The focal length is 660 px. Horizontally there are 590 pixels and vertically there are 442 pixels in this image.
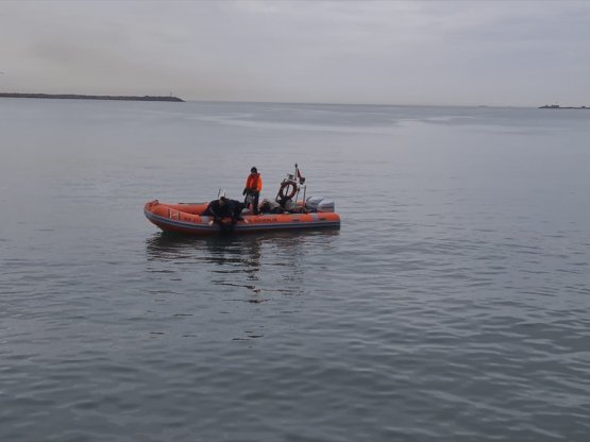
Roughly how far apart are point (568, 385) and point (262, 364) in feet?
18.7

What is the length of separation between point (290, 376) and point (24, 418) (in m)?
4.47

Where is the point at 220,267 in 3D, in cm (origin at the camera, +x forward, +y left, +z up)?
(2058, 228, -142)

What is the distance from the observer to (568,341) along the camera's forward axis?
14135 mm

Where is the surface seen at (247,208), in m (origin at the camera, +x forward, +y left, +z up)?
(26.25, 1.88, 0.48)

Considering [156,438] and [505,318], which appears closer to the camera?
[156,438]

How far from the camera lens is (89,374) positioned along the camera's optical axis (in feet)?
39.9

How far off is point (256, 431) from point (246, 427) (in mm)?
214

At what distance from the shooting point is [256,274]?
782 inches

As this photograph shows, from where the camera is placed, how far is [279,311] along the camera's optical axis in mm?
16191

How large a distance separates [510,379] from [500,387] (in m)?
0.44

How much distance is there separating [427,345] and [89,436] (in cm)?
691

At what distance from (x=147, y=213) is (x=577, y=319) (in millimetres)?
15445

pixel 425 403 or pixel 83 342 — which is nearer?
pixel 425 403

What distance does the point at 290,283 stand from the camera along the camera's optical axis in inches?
742

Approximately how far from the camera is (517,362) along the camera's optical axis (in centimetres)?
1297

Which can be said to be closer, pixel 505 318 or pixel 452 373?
pixel 452 373

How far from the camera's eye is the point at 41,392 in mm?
11457

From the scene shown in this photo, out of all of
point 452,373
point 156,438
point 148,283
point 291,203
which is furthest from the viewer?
point 291,203

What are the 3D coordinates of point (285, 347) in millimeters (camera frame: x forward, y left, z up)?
(13711, 195, -2617)

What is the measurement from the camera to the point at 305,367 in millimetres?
12683

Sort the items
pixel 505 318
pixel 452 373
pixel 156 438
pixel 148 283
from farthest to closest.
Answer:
pixel 148 283
pixel 505 318
pixel 452 373
pixel 156 438

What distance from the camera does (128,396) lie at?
37.1 ft
